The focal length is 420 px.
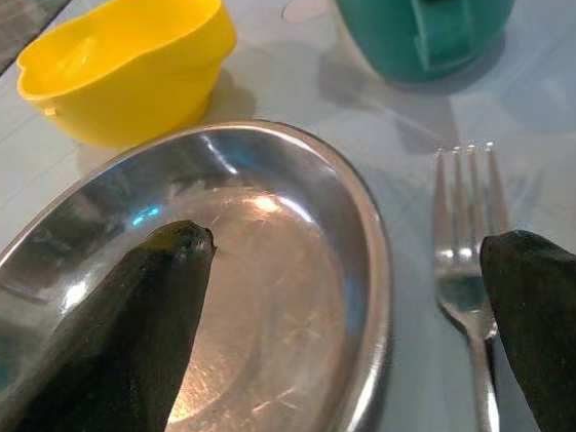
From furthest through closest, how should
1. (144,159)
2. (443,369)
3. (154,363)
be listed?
1. (144,159)
2. (443,369)
3. (154,363)

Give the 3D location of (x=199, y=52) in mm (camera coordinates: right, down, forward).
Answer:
(-39, -72, 183)

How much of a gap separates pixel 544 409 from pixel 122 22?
0.931ft

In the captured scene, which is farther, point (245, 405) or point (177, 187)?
point (177, 187)

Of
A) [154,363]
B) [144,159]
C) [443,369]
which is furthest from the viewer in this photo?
[144,159]

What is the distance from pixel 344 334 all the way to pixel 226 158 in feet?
0.29

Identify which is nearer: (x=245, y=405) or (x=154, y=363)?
(x=154, y=363)

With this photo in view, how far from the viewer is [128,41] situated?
26.5cm

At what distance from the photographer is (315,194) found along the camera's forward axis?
14.7 cm

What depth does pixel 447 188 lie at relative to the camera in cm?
14.7

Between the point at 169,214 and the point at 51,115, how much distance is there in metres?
0.08

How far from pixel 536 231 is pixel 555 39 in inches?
4.18

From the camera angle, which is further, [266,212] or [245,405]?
[266,212]

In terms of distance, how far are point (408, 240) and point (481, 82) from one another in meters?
0.09

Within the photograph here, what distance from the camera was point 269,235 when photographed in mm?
161

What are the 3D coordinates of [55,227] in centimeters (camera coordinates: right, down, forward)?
(-10.0, 0.5, 18.1)

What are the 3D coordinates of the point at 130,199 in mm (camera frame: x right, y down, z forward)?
(-70, -7, 186)

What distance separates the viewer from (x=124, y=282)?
7.1 centimetres

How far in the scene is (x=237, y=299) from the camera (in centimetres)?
15.3

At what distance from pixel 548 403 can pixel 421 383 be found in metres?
0.04

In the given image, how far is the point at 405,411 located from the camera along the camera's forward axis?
0.360 ft

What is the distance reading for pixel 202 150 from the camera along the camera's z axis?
17.6cm

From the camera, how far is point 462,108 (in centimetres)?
17.1
